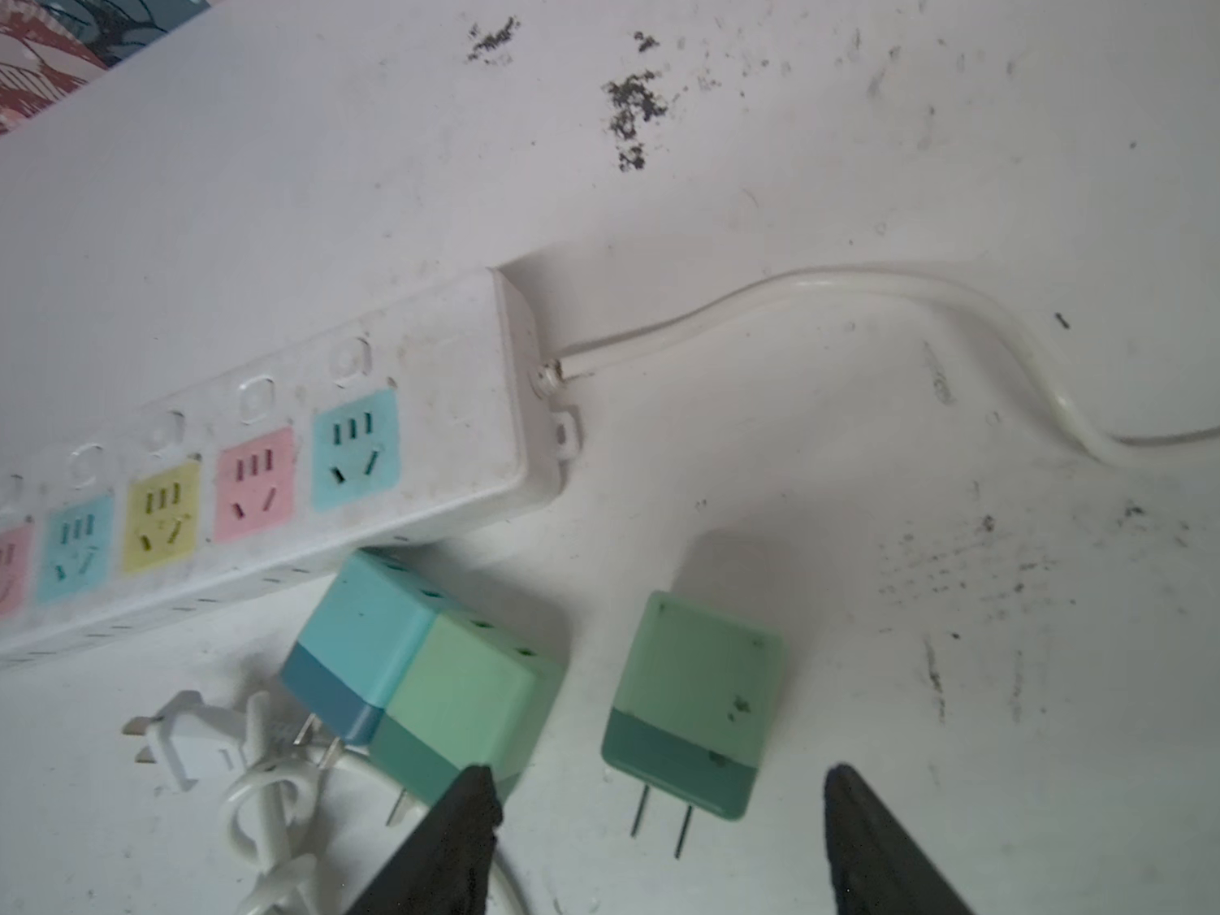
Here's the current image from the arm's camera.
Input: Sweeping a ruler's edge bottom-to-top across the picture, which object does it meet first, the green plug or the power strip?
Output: The green plug.
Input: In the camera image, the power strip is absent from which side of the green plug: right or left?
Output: Right.
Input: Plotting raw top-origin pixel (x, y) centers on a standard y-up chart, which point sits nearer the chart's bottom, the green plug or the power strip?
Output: The power strip.
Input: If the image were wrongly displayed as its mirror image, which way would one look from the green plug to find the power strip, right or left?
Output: Right.
